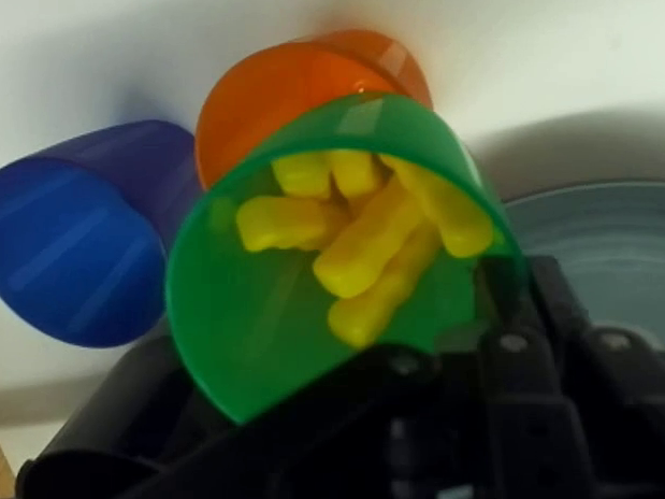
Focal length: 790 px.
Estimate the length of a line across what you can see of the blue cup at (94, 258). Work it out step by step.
True size: about 8.3 cm
Edges: (74, 139), (109, 347)
Size in pixels = sqrt((109 - 74)^2 + (347 - 139)^2) = 211 px
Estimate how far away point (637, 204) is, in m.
0.312
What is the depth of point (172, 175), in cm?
30.5
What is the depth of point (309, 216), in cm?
19.5
